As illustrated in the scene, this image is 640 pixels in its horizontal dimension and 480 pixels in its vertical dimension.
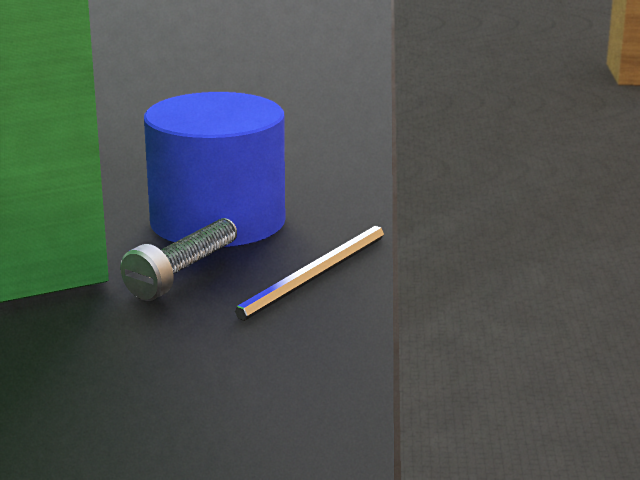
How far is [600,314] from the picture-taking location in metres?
2.227

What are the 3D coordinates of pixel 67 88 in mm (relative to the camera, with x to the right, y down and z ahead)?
(-83, -50, 420)

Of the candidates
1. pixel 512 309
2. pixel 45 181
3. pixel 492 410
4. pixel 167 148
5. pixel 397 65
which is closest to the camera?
pixel 45 181

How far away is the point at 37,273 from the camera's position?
1.444 ft

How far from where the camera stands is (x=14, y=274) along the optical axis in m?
0.437

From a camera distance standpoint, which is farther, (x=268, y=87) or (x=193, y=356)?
(x=268, y=87)

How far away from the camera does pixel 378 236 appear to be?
48.9cm

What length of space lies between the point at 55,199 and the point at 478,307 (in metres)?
1.860

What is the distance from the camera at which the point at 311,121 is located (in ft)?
2.044

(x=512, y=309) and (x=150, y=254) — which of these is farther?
(x=512, y=309)

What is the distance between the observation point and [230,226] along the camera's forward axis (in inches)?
18.65

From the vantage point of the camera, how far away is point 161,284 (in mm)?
437

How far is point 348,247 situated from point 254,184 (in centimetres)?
4.3

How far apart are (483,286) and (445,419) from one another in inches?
18.37

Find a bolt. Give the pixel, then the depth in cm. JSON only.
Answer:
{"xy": [159, 266], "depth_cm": 43.6}

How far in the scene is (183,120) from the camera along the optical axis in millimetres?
482

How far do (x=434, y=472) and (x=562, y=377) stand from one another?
347mm

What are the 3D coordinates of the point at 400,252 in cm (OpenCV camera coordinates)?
(15.6, 2.4, 246.4)
